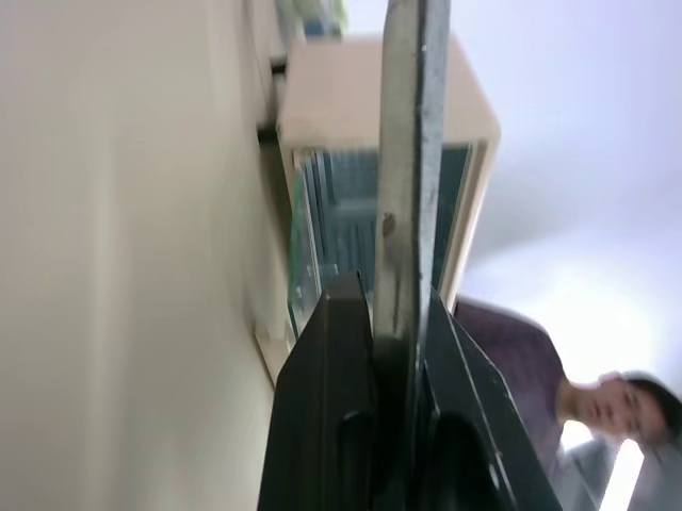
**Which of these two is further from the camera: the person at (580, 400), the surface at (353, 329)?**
The person at (580, 400), it's more distant.

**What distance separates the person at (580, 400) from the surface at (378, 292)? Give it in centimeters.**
Around 108.0 cm.

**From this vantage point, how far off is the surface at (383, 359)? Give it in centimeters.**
I'd say 6.3 cm.

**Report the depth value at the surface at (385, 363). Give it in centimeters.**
6.2 cm.

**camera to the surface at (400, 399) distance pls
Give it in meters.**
Maybe 0.060 m.

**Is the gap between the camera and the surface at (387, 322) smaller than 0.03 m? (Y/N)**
N.

